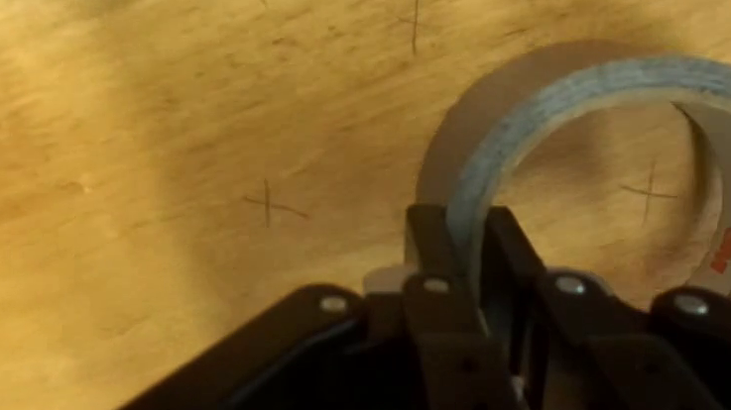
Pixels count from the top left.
**please estimate depth for the surface at (177, 259)
In centimetres, please. Digits only.**
21.6

**Looking at this photo, is the surface at (237, 314) farther from the camera than the surface at (261, 370)? (Y/N)**
Y

**Give an estimate of the distance between the surface at (275, 233) and the surface at (408, 176). In centimetres, please. Digits only.**
4.3

**How far back from the lens is the surface at (90, 328) in centimetres? Digits only.**
22.2

